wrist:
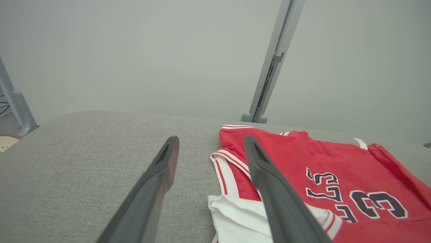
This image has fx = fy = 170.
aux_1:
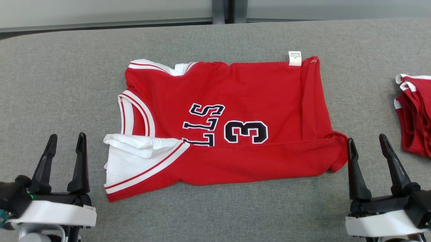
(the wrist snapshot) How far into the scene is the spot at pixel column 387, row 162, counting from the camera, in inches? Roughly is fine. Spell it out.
Thirteen inches

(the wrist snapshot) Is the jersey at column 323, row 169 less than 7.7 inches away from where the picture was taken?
No

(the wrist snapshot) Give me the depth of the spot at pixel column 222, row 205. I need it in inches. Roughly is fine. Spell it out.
Seven inches

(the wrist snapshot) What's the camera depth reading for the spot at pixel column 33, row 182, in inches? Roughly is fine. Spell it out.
Eight inches

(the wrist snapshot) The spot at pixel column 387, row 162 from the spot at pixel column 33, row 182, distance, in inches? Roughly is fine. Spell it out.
Twenty-four inches

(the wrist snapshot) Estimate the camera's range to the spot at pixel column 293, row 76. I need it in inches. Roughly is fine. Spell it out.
Twenty-six inches

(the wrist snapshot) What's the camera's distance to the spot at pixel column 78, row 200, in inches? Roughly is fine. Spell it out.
Seven inches

